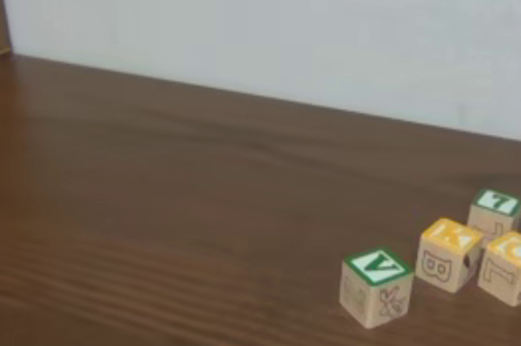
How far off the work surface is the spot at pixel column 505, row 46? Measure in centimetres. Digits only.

8.4

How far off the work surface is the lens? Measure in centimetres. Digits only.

24.4

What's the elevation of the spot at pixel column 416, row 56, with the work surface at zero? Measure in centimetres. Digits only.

6.3

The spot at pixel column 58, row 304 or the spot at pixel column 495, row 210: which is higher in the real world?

spot at pixel column 495, row 210

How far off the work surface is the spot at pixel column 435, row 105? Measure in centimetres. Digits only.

1.8

